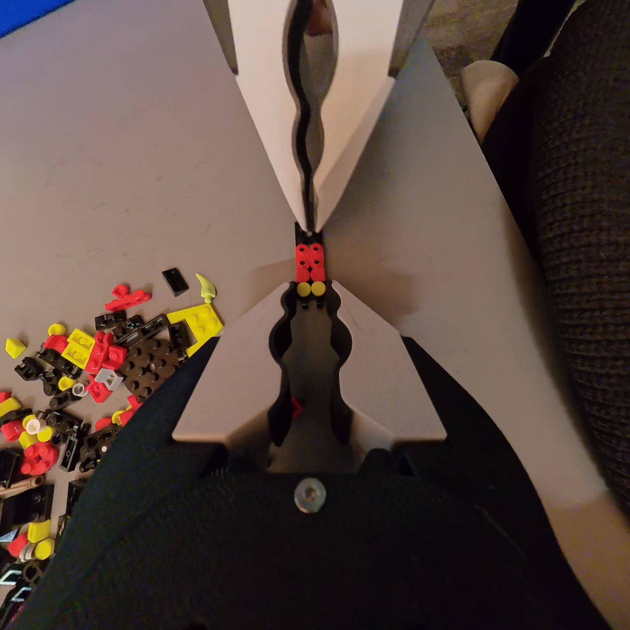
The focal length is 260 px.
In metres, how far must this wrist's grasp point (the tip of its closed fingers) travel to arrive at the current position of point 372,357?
0.07

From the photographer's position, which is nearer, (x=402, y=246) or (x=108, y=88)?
(x=402, y=246)

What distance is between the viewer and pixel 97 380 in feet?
0.47

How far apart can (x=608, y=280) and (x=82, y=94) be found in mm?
327

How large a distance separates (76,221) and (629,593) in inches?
13.80

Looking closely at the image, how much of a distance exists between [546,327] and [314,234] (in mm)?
139

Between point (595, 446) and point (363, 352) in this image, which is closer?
point (363, 352)

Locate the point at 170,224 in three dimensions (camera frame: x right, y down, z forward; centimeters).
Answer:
(-9.1, -5.7, 16.6)

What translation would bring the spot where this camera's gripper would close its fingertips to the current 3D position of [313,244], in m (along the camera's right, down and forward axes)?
(-0.001, -0.026, 0.000)

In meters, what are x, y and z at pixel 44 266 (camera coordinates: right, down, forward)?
(-0.167, -0.030, 0.163)

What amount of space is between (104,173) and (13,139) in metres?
0.07

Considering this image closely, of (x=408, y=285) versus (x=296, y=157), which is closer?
(x=296, y=157)

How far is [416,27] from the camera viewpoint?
3.27 inches

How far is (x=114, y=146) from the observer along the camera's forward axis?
0.586 ft

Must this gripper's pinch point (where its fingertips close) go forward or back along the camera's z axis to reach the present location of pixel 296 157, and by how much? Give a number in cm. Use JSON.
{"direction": "back", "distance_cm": 4.2}

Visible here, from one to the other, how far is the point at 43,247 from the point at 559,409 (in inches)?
12.26

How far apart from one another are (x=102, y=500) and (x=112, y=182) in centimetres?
19.5

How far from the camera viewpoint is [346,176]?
11.5cm

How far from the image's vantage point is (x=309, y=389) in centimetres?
14.3

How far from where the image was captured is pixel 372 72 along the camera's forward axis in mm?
91

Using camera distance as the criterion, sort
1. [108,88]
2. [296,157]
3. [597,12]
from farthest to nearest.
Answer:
[108,88] > [597,12] > [296,157]

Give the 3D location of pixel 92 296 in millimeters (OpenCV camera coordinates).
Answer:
(-134, -11, 158)

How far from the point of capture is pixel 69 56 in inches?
7.69

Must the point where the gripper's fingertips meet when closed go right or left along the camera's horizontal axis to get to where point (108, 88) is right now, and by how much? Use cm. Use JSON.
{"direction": "left", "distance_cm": 14.7}

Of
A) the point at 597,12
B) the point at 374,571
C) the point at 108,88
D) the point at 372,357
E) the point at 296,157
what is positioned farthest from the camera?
the point at 108,88

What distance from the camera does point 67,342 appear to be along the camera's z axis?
5.93 inches

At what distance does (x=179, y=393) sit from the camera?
0.246 feet
